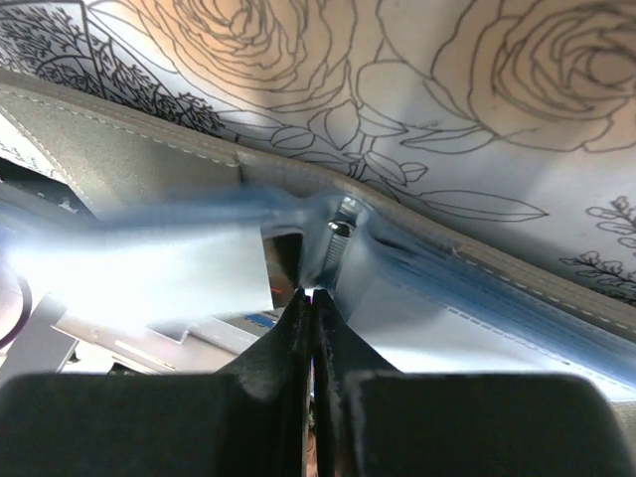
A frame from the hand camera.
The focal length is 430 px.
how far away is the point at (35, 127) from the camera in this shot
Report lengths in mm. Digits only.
96
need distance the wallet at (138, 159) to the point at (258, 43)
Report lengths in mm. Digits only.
47
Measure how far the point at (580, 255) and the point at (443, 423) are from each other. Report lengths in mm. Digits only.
58
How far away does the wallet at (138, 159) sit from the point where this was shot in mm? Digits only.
94
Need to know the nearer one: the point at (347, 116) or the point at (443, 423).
point at (443, 423)
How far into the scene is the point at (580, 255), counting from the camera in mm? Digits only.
75
